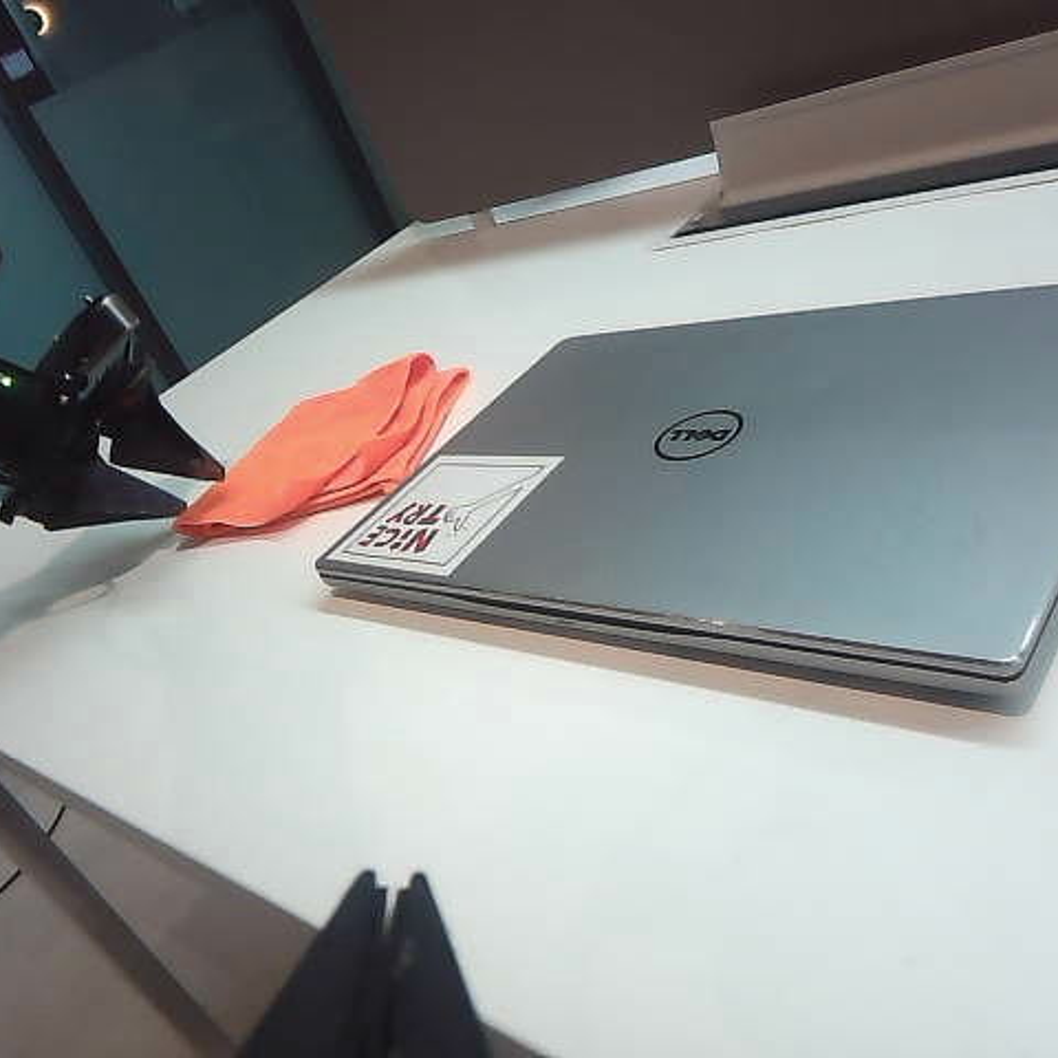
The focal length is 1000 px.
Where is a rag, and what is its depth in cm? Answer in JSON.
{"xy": [333, 446], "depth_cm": 64.4}
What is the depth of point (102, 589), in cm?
63.4
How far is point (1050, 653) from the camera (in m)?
0.281
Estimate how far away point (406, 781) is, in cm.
35.3
